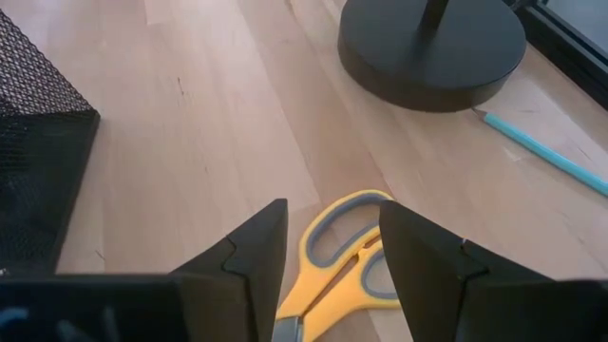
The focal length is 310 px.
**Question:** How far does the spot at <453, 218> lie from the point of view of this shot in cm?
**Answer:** 19.7

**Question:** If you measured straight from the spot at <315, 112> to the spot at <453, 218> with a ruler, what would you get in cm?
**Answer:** 12.6

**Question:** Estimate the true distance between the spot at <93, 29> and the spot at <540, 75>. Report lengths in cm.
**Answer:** 42.1

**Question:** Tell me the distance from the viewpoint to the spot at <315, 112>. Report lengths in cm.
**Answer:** 24.4

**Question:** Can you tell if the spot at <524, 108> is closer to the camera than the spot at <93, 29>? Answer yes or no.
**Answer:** yes

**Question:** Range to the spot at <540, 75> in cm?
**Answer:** 26.4

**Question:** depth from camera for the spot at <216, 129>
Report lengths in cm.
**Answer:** 23.5

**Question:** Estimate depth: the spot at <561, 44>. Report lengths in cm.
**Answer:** 26.3

